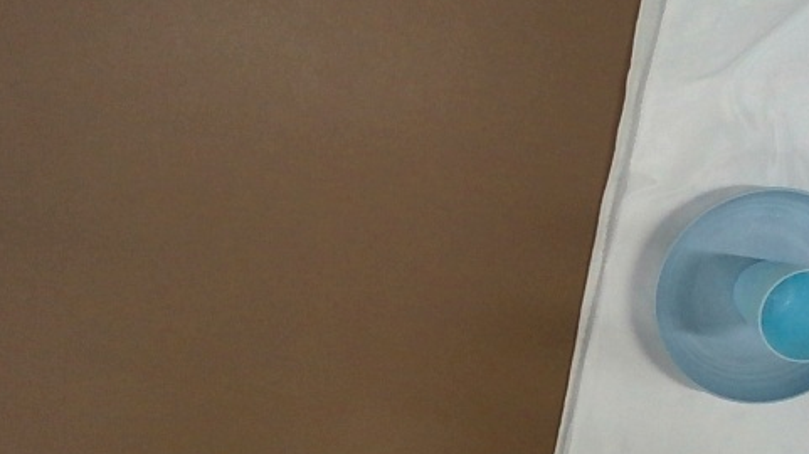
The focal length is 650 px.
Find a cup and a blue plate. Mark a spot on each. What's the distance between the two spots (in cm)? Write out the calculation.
Cup: pixel (804, 308), depth ≈ 54.9 cm
Blue plate: pixel (764, 224), depth ≈ 57.9 cm
Gap in the image plane ≈ 7.6 cm
Depth gap = 57.9 - 54.9 = 3.0 cm
Total distance = sqrt(gap in the image plane^2 + depth gap^2) = sqrt(7.6^2 + 3.0^2) = 8.2 cm
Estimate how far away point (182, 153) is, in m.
0.602
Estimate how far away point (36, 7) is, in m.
0.581
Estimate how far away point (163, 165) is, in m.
0.605
